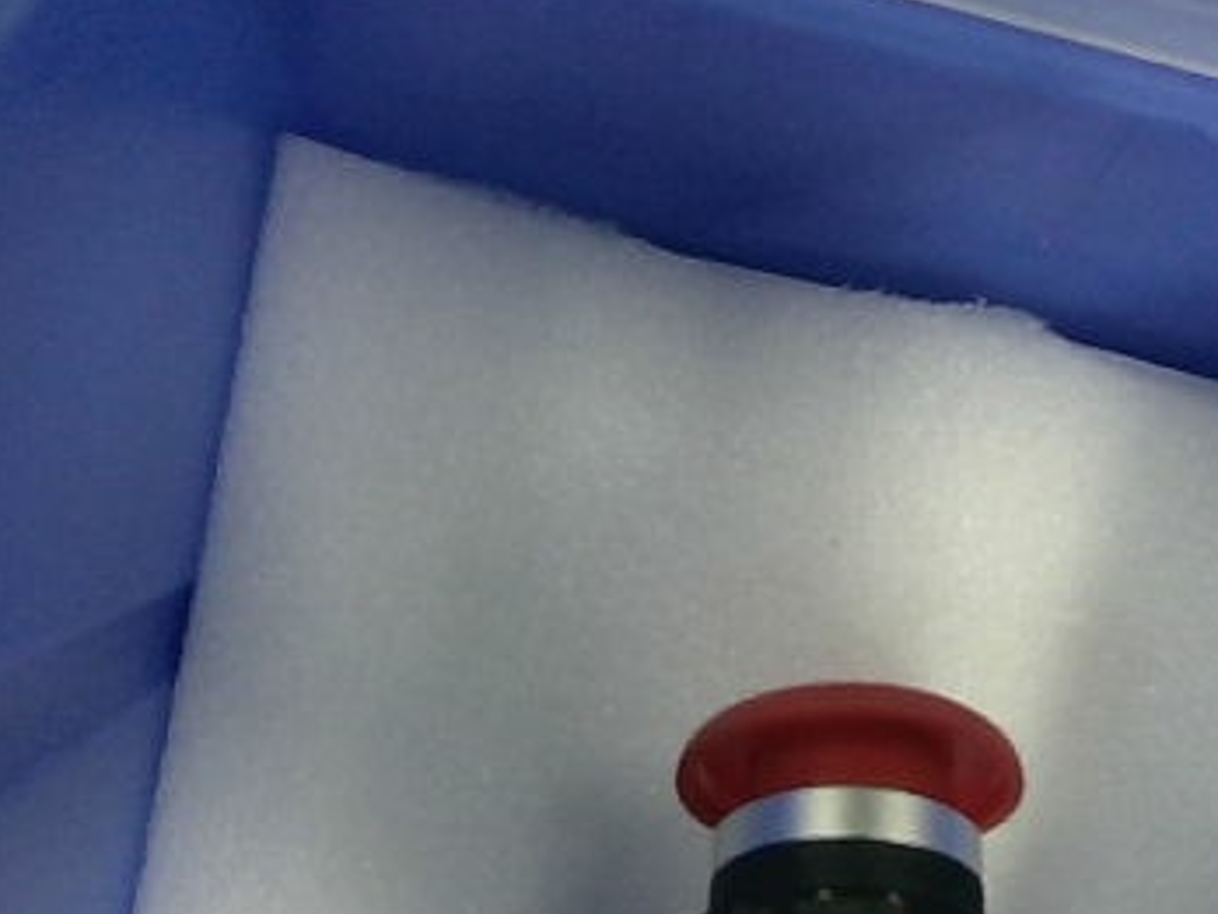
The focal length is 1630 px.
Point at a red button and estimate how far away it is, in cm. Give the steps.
Pixel: (838, 730)
Edge pixels: (684, 753), (1016, 757)
Span in the image = √((1016 - 684)² + (757 - 753)²) = 332 px
Physical span ≈ 3.7 cm
Depth = focal length · physical span / span in the image = 1630 · 3.7 / 332 = 18.2 cm
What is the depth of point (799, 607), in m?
0.195
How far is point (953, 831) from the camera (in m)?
0.167
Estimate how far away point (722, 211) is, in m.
0.184
